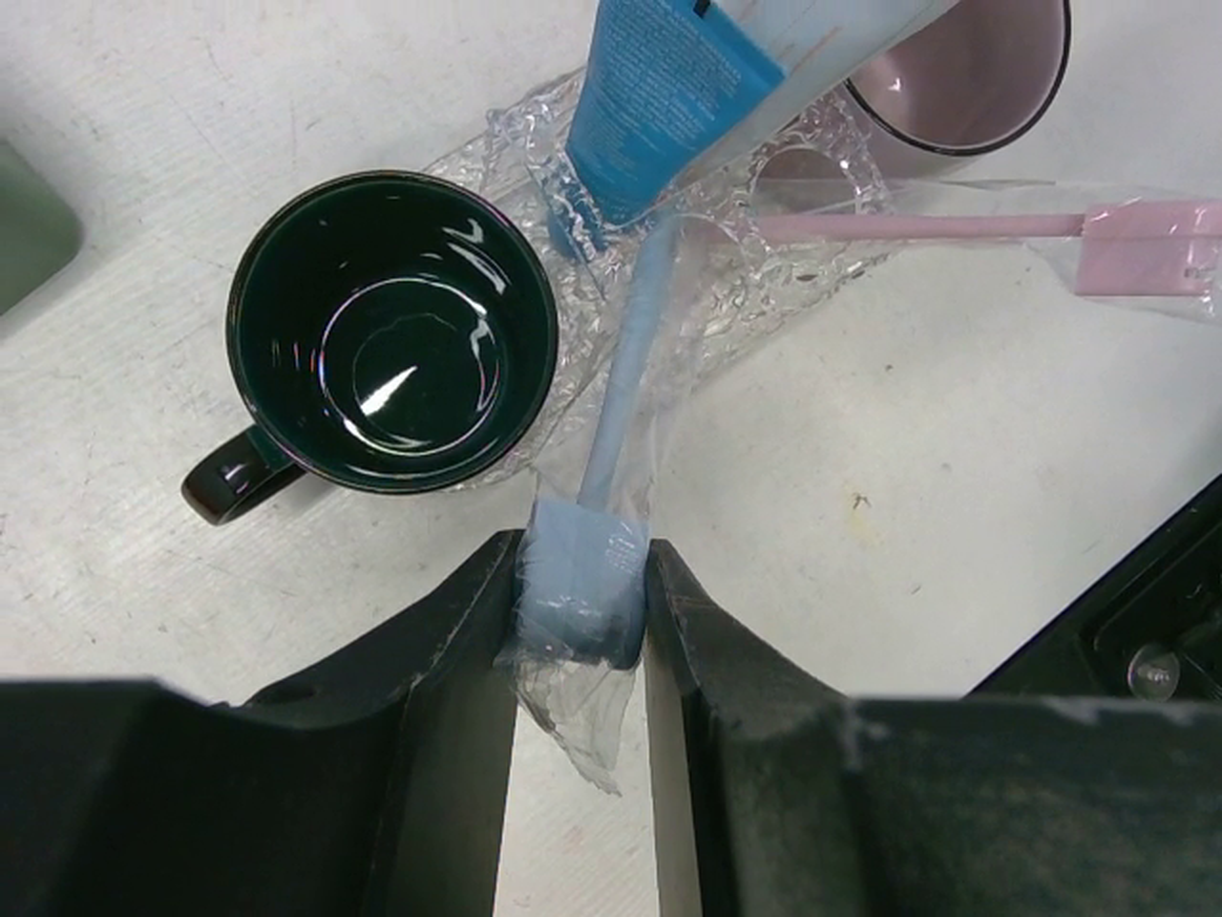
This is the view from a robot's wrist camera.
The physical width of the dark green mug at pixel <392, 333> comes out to 8.7 centimetres.
